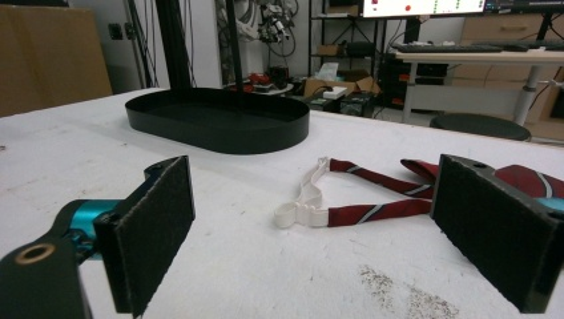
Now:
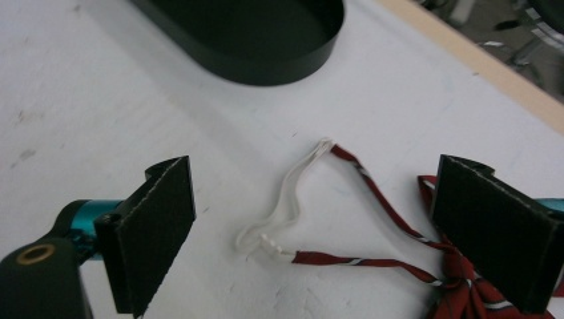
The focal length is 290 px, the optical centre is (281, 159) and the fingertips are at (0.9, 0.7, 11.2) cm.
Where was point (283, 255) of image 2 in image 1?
[318, 212]
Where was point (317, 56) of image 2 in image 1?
[299, 125]
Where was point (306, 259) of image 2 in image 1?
[338, 214]
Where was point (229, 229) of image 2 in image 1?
[266, 218]
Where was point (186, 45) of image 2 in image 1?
[206, 139]
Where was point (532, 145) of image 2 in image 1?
[476, 144]
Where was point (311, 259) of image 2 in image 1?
[342, 212]
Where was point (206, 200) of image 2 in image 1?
[242, 207]
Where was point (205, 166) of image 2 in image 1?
[236, 192]
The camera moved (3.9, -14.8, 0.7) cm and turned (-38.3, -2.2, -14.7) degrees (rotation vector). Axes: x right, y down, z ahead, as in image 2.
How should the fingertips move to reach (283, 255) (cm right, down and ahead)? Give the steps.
Same point in image 1: (318, 212)
Lens distortion: small
With the camera's turn undone = (318, 212) rotated by (38.3, 2.2, 14.7) degrees = (345, 18)
Parallax in y = 18 - 255 = -237 px
Pixels from centre = 18 - 159 = -141 px
Depth = (focal length * move down - pixels from centre * move ahead) / parallax = (290 * (-14.8) - (-141) * 0.7) / (-237) = (-4292 - (-98.7)) / (-237) = -4193.3 / (-237) = 17.7 cm
Right of the camera = (x - centre x) * depth / focal length = (283 - 281) * 17.7 / 290 = 0.1 cm
Down from the camera = (y - centre y) * depth / focal length = (255 - 159) * 17.7 / 290 = 5.9 cm
From the fingertips = (right, down, depth) - fingertips = (0.1, 5.9, 17.7) - (0.9, 0.7, 11.2) = (-0.8, 5.2, 6.5) cm
If I closed now, would that point be between the fingertips? no
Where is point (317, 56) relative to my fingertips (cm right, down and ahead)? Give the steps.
Same point in image 1: (299, 125)
Lens distortion: small
With the camera's turn undone = (299, 125) rotated by (38.3, 2.2, 14.7) degrees = (363, -117)
Parallax in y = -117 - 56 = -173 px
Pixels from centre = -117 - 159 = -276 px
Depth = (focal length * move down - pixels from centre * move ahead) / parallax = (290 * (-14.8) - (-276) * 0.7) / (-173) = (-4292 - (-193.2)) / (-173) = -4098.8 / (-173) = 23.7 cm
Right of the camera = (x - centre x) * depth / focal length = (317 - 281) * 23.7 / 290 = 2.9 cm
Down from the camera = (y - centre y) * depth / focal length = (56 - 159) * 23.7 / 290 = -8.4 cm
From the fingertips = (right, down, depth) - fingertips = (2.9, -8.4, 23.7) - (0.9, 0.7, 11.2) = (2.0, -9.1, 12.5) cm
If I closed now, would that point be between the fingertips? no
